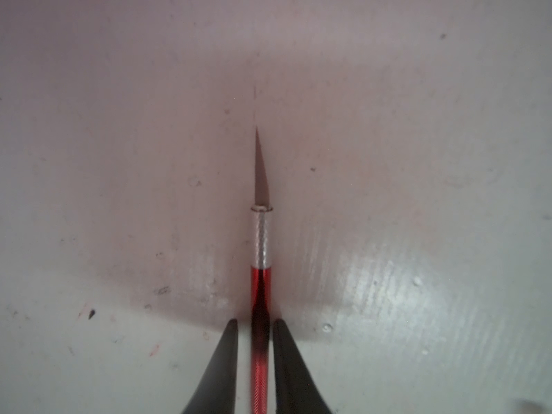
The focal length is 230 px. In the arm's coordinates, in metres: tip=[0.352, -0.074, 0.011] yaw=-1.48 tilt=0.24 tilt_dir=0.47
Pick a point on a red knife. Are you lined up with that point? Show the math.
Red knife: pixel (260, 287)
Going straight down, the gripper lands at: (255, 334)
Offset right in the image ≈ 0.002 m
Offset up in the image ≈ 0.022 m
Image right, in the arm's axes = (cos(yaw), sin(yaw)) = (cos(-1.48), sin(-1.48)) = (0.091, -0.996)
Image up, in the arm's axes = (-sin(yaw), cos(yaw)) = (0.996, 0.091)
Move = offset right · image right + offset up · image up = 0.002 · (0.091, -0.996) + 0.022 · (0.996, 0.091) = (0.022, 0.000) m
New position = tip + move = (0.352, -0.074) + (0.022, 0.000) = (0.374, -0.074) m
Distance to move = √(0.022² + 0.000²) = 0.022 m
Lined up (within 0.02 m)? 0.022 ≥ 0.02, so no
